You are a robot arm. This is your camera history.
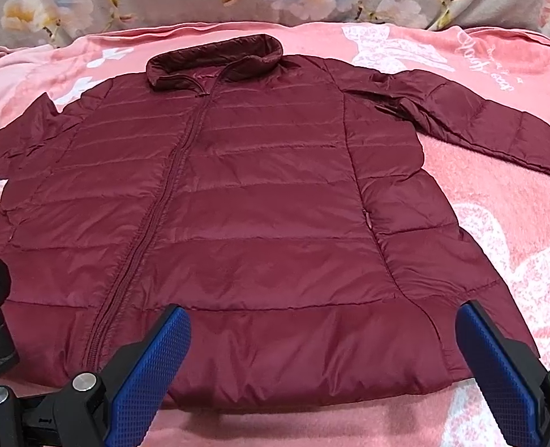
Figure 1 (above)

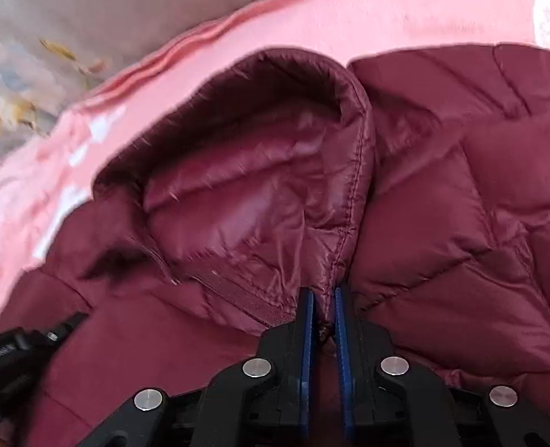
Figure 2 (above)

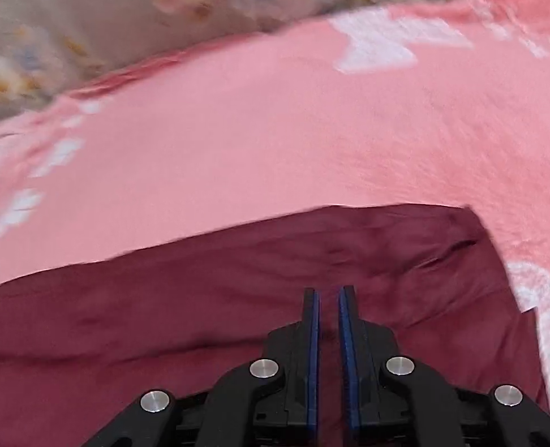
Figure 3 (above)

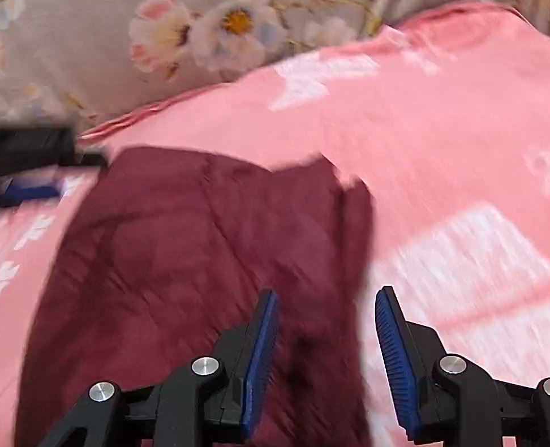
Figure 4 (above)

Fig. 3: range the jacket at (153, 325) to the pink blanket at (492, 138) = 10.7 in
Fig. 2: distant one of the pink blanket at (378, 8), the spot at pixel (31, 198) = the spot at pixel (31, 198)
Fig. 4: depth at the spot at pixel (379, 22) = 27.7 in
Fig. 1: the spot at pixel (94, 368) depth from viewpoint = 6.5 in
